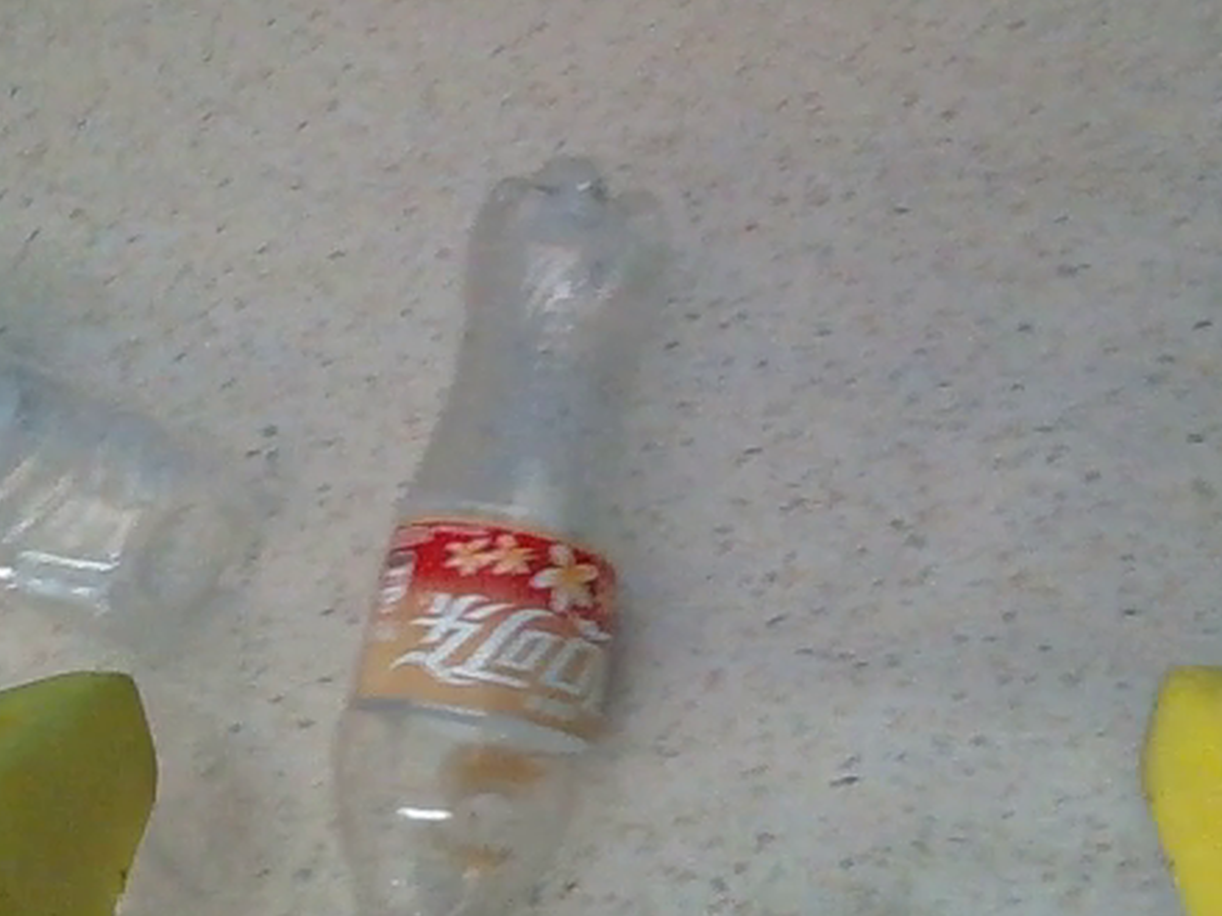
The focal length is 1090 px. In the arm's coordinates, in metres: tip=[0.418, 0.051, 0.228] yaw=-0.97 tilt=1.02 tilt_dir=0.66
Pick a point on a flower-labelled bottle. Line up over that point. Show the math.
Flower-labelled bottle: at (491, 630)
Going straight down, the gripper lands at: (723, 904)
Gap right in the image ≈ -0.050 m
Gap up in the image ≈ 0.053 m
Image right, in the arm's axes = (cos(yaw), sin(yaw)) = (cos(-0.97), sin(-0.97)) = (0.565, -0.825)
Image up, in the arm's axes = (-sin(yaw), cos(yaw)) = (0.825, 0.565)
Move = gap right × image right + gap up × image up = -0.050 × (0.565, -0.825) + 0.053 × (0.825, 0.565) = (0.015, 0.071) m
Goal = tip + move = (0.418, 0.051) + (0.015, 0.071) = (0.433, 0.122) m
Length of the move = √(0.015² + 0.071²) = 0.073 m
Lined up to begin with (within 0.02 m)? 0.073 ≥ 0.02, so no
